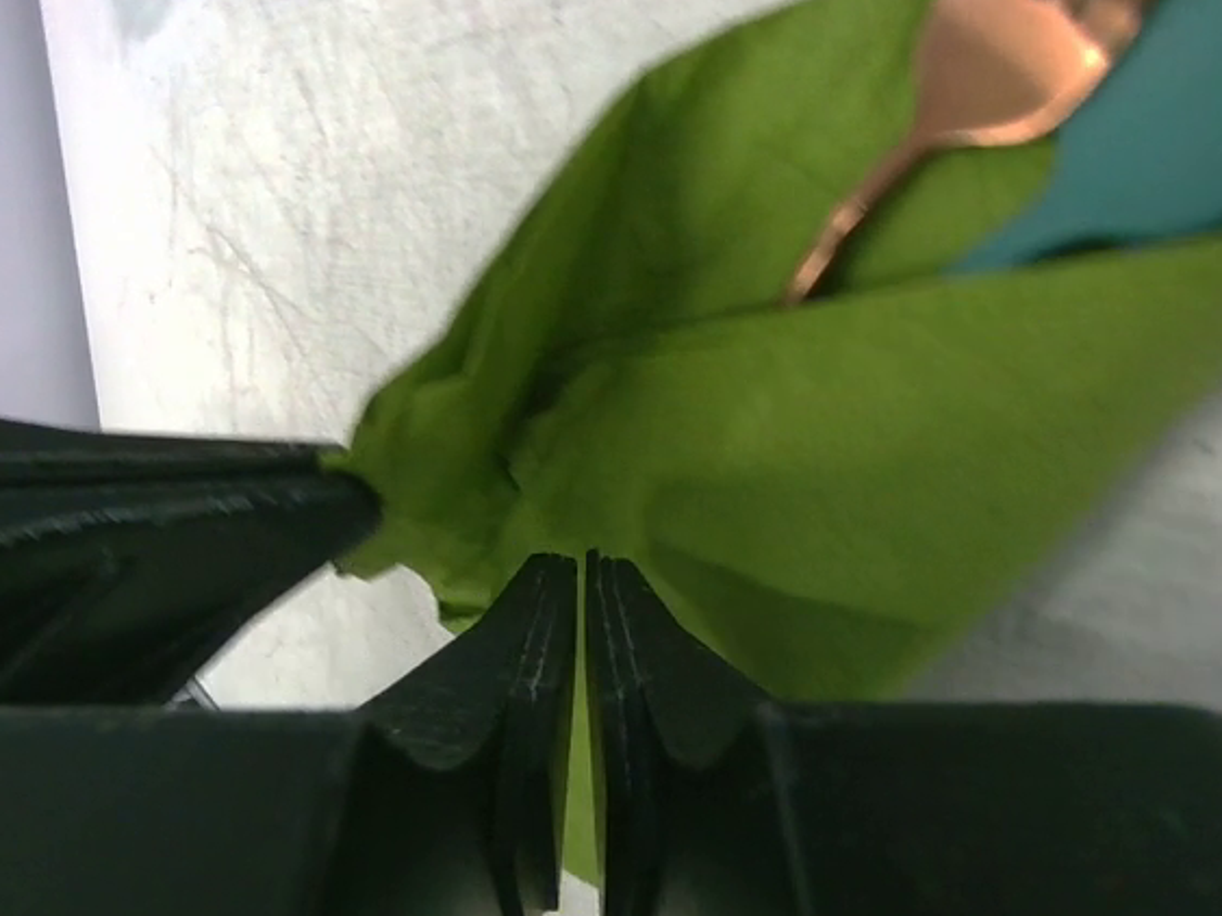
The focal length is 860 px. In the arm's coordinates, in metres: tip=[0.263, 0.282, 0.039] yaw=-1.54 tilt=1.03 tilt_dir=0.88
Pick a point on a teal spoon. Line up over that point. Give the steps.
Teal spoon: at (1173, 155)
Spot straight below the gripper: (578, 558)
Offset right in the image ≈ 0.075 m
Offset up in the image ≈ 0.065 m
Image right, in the arm's axes = (cos(yaw), sin(yaw)) = (cos(-1.54), sin(-1.54)) = (0.031, -1.000)
Image up, in the arm's axes = (-sin(yaw), cos(yaw)) = (1.000, 0.031)
Move = offset right · image right + offset up · image up = 0.075 · (0.031, -1.000) + 0.065 · (1.000, 0.031) = (0.067, -0.073) m
New position = tip + move = (0.263, 0.282) + (0.067, -0.073) = (0.330, 0.209) m
Distance to move = √(0.067² + (-0.073)²) = 0.099 m
Already lined up (within 0.02 m)? 0.099 ≥ 0.02, so no
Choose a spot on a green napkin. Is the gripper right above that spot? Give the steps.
Green napkin: at (838, 474)
Spot straight below the gripper: (578, 558)
Offset right in the image ≈ 0.044 m
Offset up in the image ≈ 0.024 m
Image right, in the arm's axes = (cos(yaw), sin(yaw)) = (cos(-1.54), sin(-1.54)) = (0.031, -1.000)
Image up, in the arm's axes = (-sin(yaw), cos(yaw)) = (1.000, 0.031)
Move = offset right · image right + offset up · image up = 0.044 · (0.031, -1.000) + 0.024 · (1.000, 0.031) = (0.025, -0.043) m
New position = tip + move = (0.263, 0.282) + (0.025, -0.043) = (0.288, 0.239) m
Distance to move = √(0.025² + (-0.043)²) = 0.050 m
Lined up (within 0.02 m)? 0.050 ≥ 0.02, so no
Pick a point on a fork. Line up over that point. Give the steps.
Fork: at (1027, 29)
Spot straight below the gripper: (578, 558)
Offset right in the image ≈ 0.055 m
Offset up in the image ≈ 0.080 m
Image right, in the arm's axes = (cos(yaw), sin(yaw)) = (cos(-1.54), sin(-1.54)) = (0.031, -1.000)
Image up, in the arm's axes = (-sin(yaw), cos(yaw)) = (1.000, 0.031)
Move = offset right · image right + offset up · image up = 0.055 · (0.031, -1.000) + 0.080 · (1.000, 0.031) = (0.082, -0.053) m
New position = tip + move = (0.263, 0.282) + (0.082, -0.053) = (0.345, 0.229) m
Distance to move = √(0.082² + (-0.053)²) = 0.098 m
Already lined up (within 0.02 m)? 0.098 ≥ 0.02, so no
